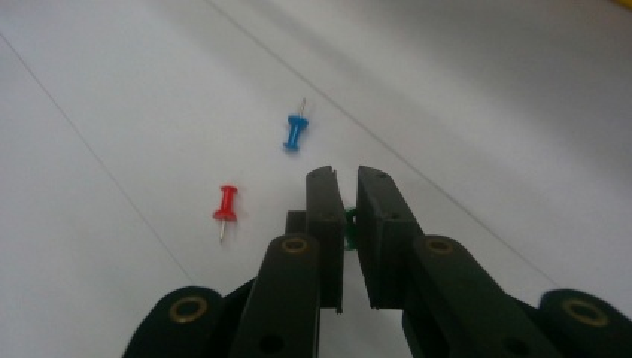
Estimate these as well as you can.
- Guess how far the surface at (x=243, y=208) is from the lens. I need it in centimetres. No need to be exact. Number only.
= 13
- At which pixel can you see a blue pin, and how far away, in centimetres? It may not be in the frame, in which case answer 'None'.
= (x=295, y=132), 14 cm
